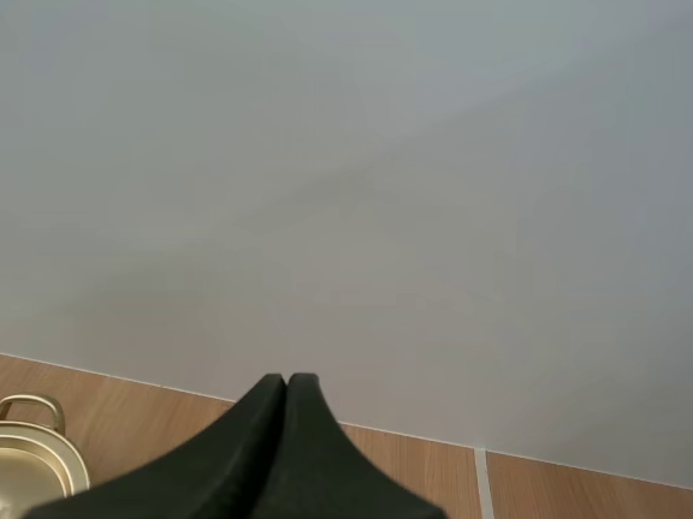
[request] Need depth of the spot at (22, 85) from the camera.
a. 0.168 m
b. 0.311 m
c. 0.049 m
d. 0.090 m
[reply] b
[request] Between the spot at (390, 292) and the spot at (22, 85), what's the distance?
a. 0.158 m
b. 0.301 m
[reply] b
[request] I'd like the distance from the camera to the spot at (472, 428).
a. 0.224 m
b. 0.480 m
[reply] b
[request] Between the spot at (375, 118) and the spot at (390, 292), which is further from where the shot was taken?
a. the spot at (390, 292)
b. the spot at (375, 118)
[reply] a
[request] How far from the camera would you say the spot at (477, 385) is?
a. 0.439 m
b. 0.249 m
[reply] a
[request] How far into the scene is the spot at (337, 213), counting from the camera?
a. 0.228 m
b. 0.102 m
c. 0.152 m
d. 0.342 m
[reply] d
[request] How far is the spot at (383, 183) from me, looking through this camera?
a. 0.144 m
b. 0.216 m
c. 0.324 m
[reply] c
